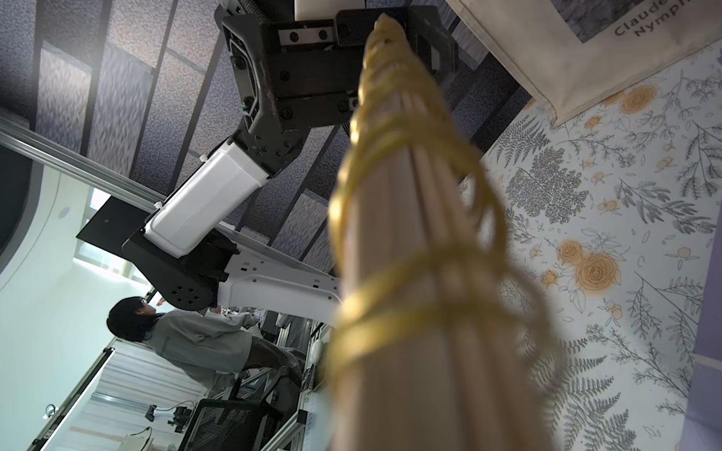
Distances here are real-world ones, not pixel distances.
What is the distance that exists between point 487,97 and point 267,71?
0.55 m

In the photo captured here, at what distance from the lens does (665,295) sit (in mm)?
259

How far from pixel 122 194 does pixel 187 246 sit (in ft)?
1.53

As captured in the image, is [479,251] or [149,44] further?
[149,44]

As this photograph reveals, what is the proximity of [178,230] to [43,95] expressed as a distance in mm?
539

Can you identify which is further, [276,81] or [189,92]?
[189,92]

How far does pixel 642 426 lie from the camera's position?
0.793 ft

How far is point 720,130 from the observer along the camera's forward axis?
26.7 centimetres

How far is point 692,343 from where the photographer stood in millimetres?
233

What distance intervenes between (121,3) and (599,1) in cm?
73.3

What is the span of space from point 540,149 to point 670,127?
0.565 feet

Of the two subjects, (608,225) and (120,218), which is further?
(120,218)

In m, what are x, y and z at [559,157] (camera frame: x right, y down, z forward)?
(0.296, -0.094, 0.434)

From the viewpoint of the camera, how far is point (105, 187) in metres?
0.73

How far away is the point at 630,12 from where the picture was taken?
1.066ft

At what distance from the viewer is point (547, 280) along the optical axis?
371mm

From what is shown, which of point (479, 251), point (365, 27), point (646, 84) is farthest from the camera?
point (646, 84)

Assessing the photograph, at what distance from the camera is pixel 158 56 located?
59.6 cm

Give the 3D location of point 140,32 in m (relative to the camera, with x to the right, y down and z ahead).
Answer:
(-0.394, -0.324, 0.575)

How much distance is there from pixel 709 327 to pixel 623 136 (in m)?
0.23

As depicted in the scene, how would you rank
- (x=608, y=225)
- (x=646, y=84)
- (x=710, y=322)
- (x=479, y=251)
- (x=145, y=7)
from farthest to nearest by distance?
(x=145, y=7) > (x=646, y=84) > (x=608, y=225) > (x=710, y=322) > (x=479, y=251)

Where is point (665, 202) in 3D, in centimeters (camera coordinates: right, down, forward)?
(30.7, -2.1, 28.7)

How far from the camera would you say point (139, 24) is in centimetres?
56.7
